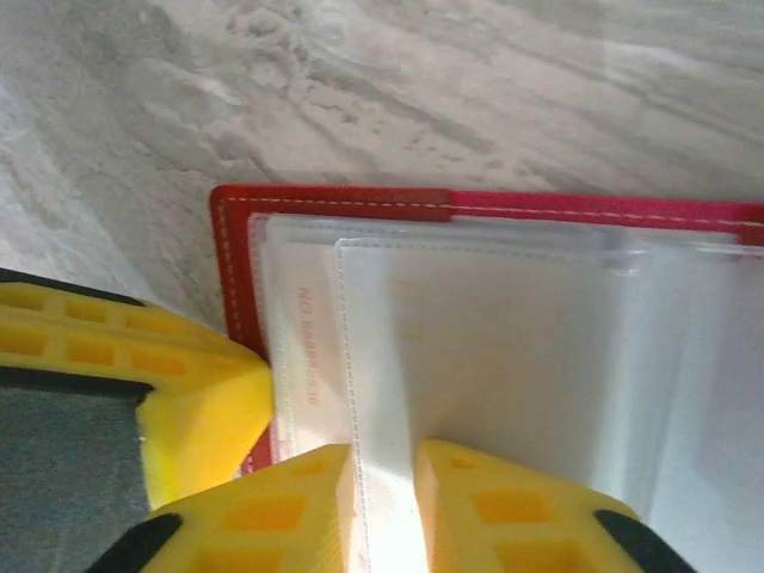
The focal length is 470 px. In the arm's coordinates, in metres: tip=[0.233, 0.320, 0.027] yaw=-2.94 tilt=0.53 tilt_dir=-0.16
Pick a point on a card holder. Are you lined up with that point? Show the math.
Card holder: pixel (334, 201)
Spot straight below the gripper: (398, 451)
Error right in the image ~ -0.016 m
Error up in the image ~ 0.050 m
Image right, in the arm's axes = (cos(yaw), sin(yaw)) = (cos(-2.94), sin(-2.94)) = (-0.980, -0.200)
Image up, in the arm's axes = (-sin(yaw), cos(yaw)) = (0.200, -0.980)
Move = error right * image right + error up * image up = -0.016 * (-0.980, -0.200) + 0.050 * (0.200, -0.980) = (0.026, -0.046) m
New position = tip + move = (0.233, 0.320) + (0.026, -0.046) = (0.259, 0.274) m
Length of the move = sqrt(0.026**2 + (-0.046)**2) = 0.053 m
Lined up (within 0.02 m)? 0.053 >= 0.02, so no
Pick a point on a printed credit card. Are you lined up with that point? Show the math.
Printed credit card: pixel (308, 346)
Spot straight below the gripper: (398, 451)
Error right in the image ~ -0.023 m
Error up in the image ~ 0.019 m
Image right, in the arm's axes = (cos(yaw), sin(yaw)) = (cos(-2.94), sin(-2.94)) = (-0.980, -0.200)
Image up, in the arm's axes = (-sin(yaw), cos(yaw)) = (0.200, -0.980)
Move = error right * image right + error up * image up = -0.023 * (-0.980, -0.200) + 0.019 * (0.200, -0.980) = (0.026, -0.014) m
New position = tip + move = (0.233, 0.320) + (0.026, -0.014) = (0.259, 0.306) m
Length of the move = sqrt(0.026**2 + (-0.014)**2) = 0.030 m
Lined up (within 0.02 m)? 0.030 >= 0.02, so no
